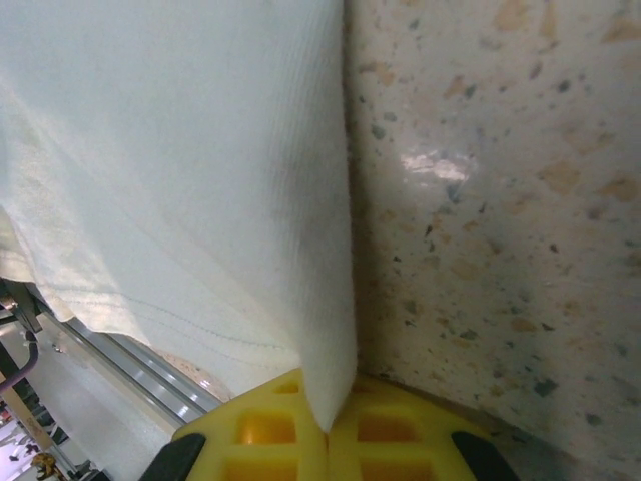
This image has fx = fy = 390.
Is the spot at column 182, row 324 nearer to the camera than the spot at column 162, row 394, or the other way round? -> The spot at column 182, row 324 is in front.
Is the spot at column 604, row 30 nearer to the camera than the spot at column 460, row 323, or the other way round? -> The spot at column 604, row 30 is in front.
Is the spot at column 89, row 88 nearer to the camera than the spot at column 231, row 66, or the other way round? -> The spot at column 231, row 66 is in front.
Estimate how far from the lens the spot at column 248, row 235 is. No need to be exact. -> The depth is 7 cm.
